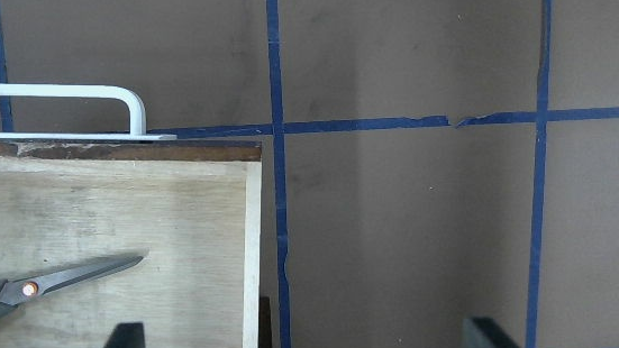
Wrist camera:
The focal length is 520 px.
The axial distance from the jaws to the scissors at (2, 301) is nineteen centimetres.
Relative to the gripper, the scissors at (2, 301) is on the left.
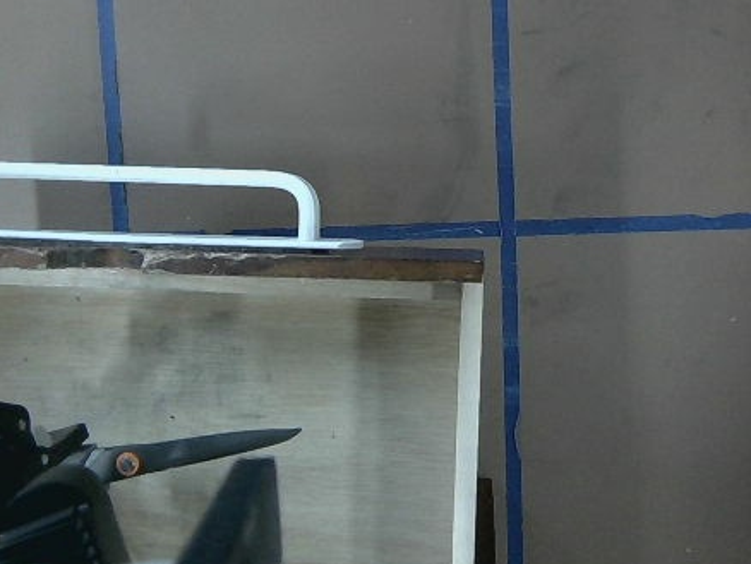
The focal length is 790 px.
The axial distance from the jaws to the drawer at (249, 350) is twenty-two centimetres.
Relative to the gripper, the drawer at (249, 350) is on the left.
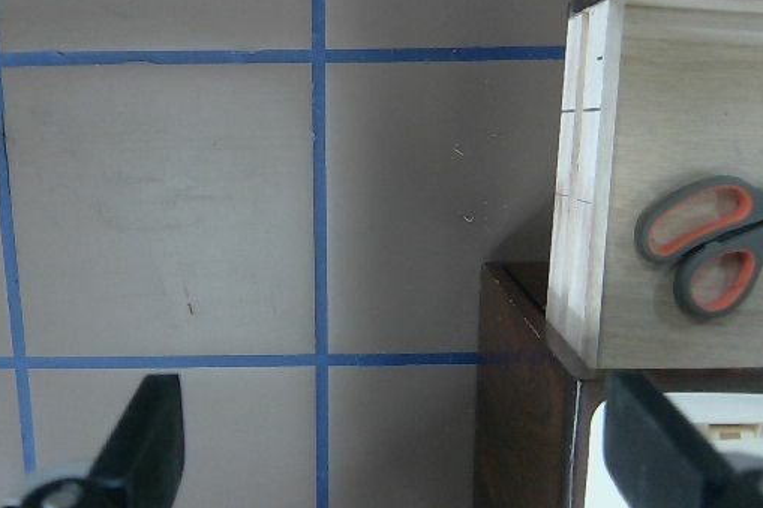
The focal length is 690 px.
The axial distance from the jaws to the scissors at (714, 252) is twenty-four centimetres.
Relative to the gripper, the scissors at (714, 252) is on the right.
